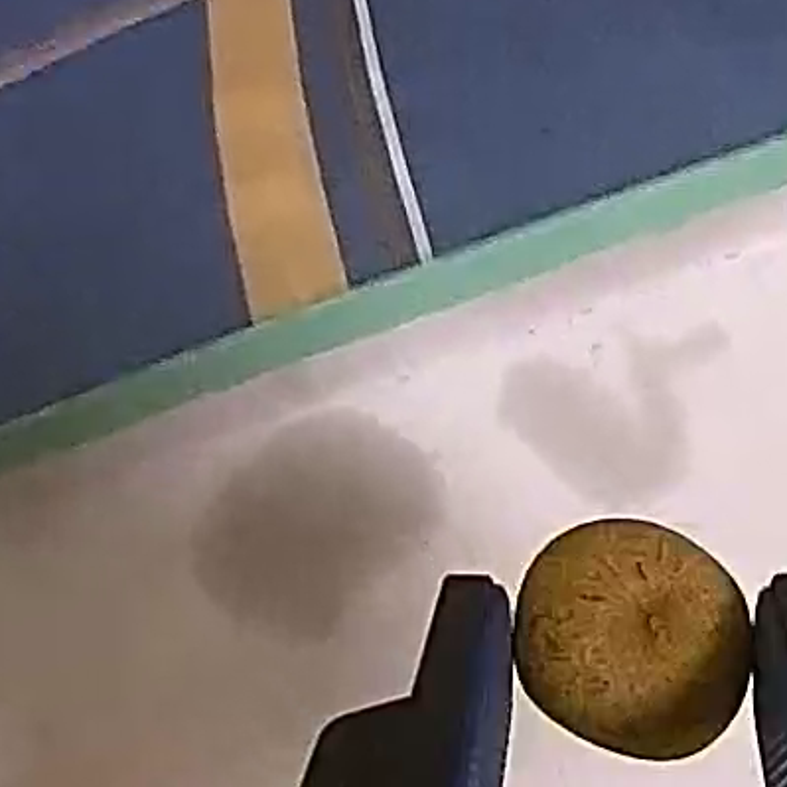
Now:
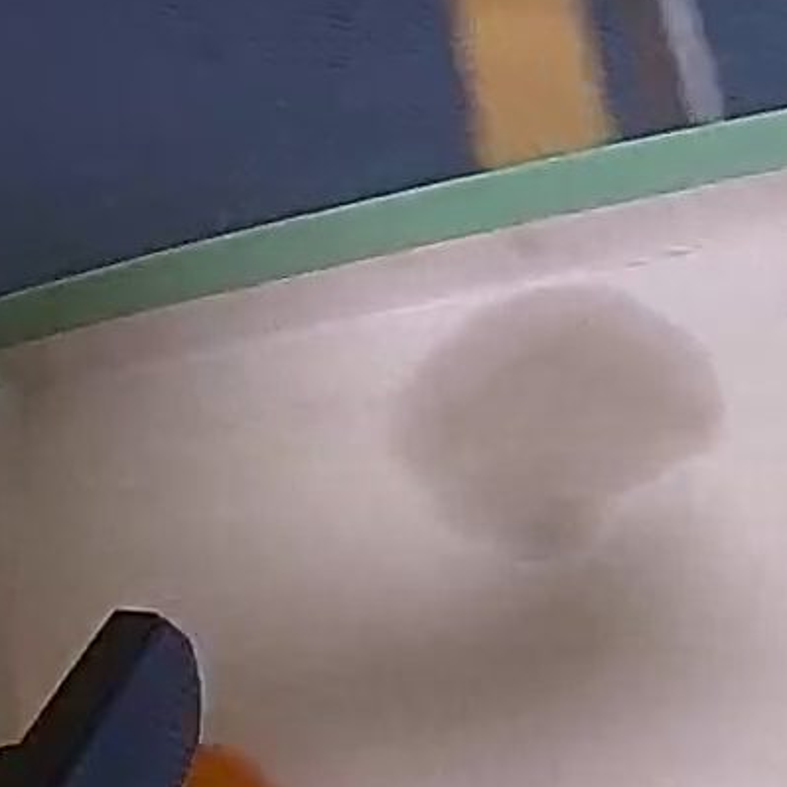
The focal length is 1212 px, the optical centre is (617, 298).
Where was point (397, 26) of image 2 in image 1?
[181, 204]
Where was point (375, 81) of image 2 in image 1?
[166, 255]
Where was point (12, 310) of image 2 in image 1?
out of view
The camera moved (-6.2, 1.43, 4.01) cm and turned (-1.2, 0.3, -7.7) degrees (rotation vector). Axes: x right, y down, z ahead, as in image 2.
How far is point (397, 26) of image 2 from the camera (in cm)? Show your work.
In image 1: (181, 204)
Lens distortion: too large to triangulate
Depth by eye ≈ 26.1 cm
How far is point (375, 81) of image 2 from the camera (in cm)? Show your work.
In image 1: (166, 255)
Lens distortion: too large to triangulate
Depth by eye ≈ 25.5 cm
